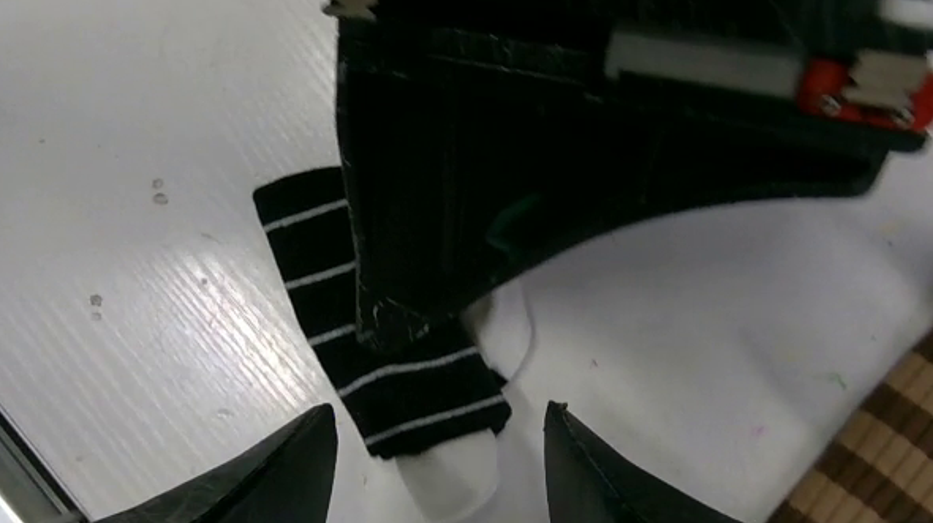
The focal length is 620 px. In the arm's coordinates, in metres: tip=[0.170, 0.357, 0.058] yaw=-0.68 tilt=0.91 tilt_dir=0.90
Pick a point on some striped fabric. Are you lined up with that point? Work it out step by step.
Striped fabric: at (883, 474)
Going straight down, the gripper lands at: (442, 415)
Gap right in the image ≈ 0.136 m
Gap up in the image ≈ -0.020 m
Image right, in the arm's axes = (cos(yaw), sin(yaw)) = (cos(-0.68), sin(-0.68)) = (0.778, -0.629)
Image up, in the arm's axes = (-sin(yaw), cos(yaw)) = (0.629, 0.778)
Move = gap right * image right + gap up * image up = 0.136 * (0.778, -0.629) + (-0.020) * (0.629, 0.778) = (0.093, -0.101) m
New position = tip + move = (0.170, 0.357) + (0.093, -0.101) = (0.263, 0.256) m
Distance to move = sqrt(0.093^2 + (-0.101)^2) = 0.137 m
Lined up (within 0.02 m)? 0.137 >= 0.02, so no
